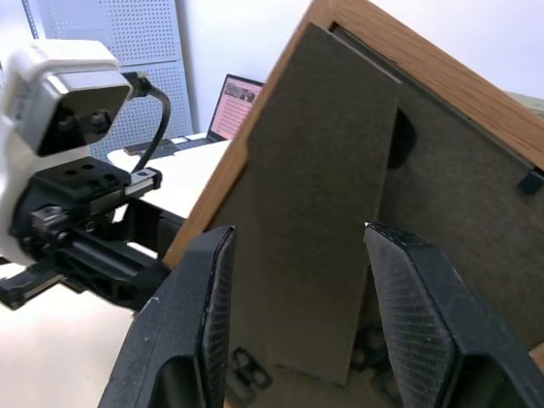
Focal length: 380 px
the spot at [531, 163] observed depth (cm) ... 11.0
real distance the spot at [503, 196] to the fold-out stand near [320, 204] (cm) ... 5.6
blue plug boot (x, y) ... Blue plug boot not visible.
